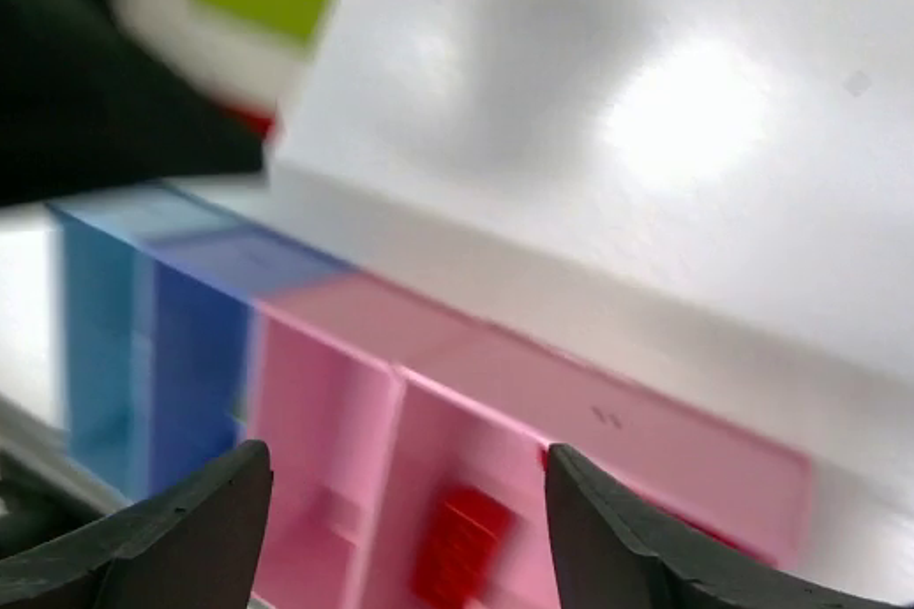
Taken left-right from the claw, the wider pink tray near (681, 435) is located 10.2 centimetres right.
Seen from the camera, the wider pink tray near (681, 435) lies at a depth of 26.7 centimetres.
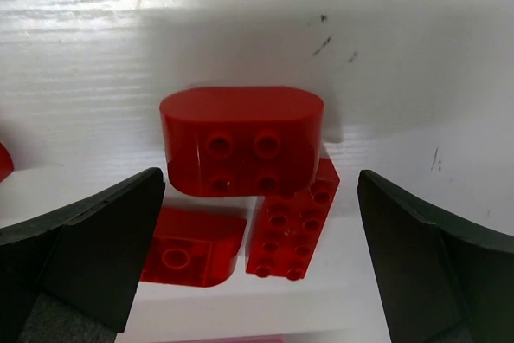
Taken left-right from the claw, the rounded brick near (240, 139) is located 0.5 centimetres left.
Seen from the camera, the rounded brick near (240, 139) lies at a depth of 11.7 centimetres.
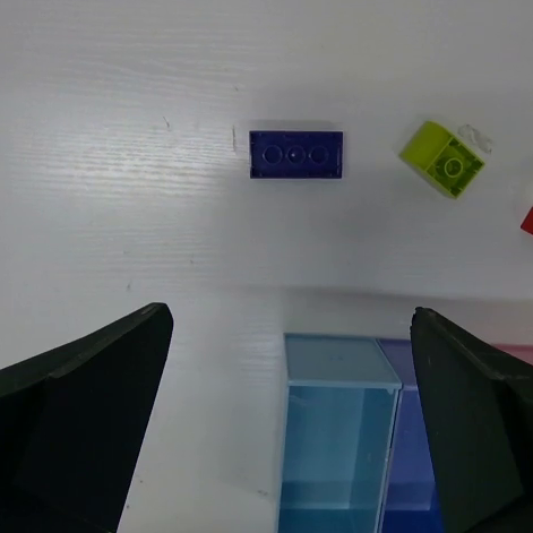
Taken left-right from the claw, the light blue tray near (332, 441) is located 3.0 centimetres right.
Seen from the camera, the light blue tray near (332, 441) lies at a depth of 37.2 centimetres.
